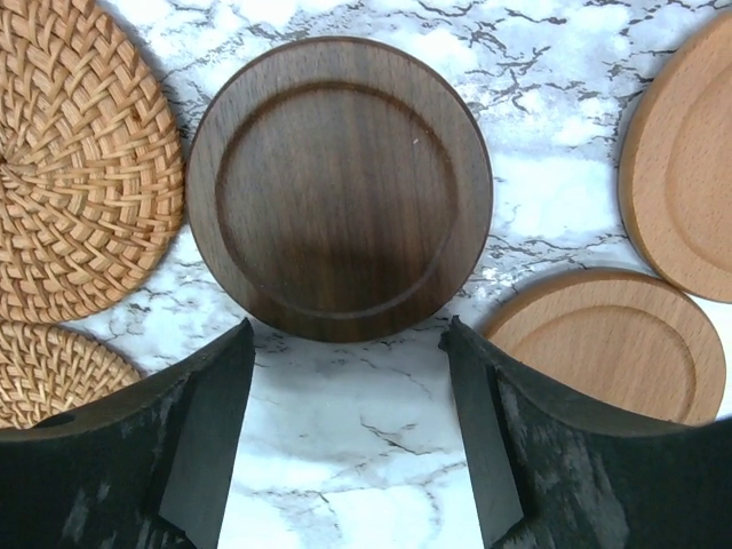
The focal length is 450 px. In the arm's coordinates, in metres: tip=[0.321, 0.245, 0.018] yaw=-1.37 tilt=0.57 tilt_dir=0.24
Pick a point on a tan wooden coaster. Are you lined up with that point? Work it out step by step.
Tan wooden coaster: pixel (615, 334)
Spot straight below the gripper: (350, 336)
Offset right in the image ≈ 0.086 m
Offset up in the image ≈ 0.001 m
Image right, in the arm's axes = (cos(yaw), sin(yaw)) = (cos(-1.37), sin(-1.37)) = (0.199, -0.980)
Image up, in the arm's axes = (-sin(yaw), cos(yaw)) = (0.980, 0.199)
Move = offset right · image right + offset up · image up = 0.086 · (0.199, -0.980) + 0.001 · (0.980, 0.199) = (0.018, -0.084) m
Goal = tip + move = (0.321, 0.245) + (0.018, -0.084) = (0.339, 0.161) m
Length of the move = √(0.018² + (-0.084)²) = 0.086 m
Lined up (within 0.02 m)? 0.086 ≥ 0.02, so no
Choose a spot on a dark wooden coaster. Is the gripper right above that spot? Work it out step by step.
Dark wooden coaster: pixel (339, 183)
Spot straight below the gripper: (350, 336)
Offset right in the image ≈ -0.002 m
Offset up in the image ≈ 0.049 m
Image right, in the arm's axes = (cos(yaw), sin(yaw)) = (cos(-1.37), sin(-1.37)) = (0.199, -0.980)
Image up, in the arm's axes = (-sin(yaw), cos(yaw)) = (0.980, 0.199)
Move = offset right · image right + offset up · image up = -0.002 · (0.199, -0.980) + 0.049 · (0.980, 0.199) = (0.048, 0.012) m
Goal = tip + move = (0.321, 0.245) + (0.048, 0.012) = (0.369, 0.257) m
Length of the move = √(0.048² + 0.012²) = 0.049 m
Lined up (within 0.02 m)? 0.049 ≥ 0.02, so no
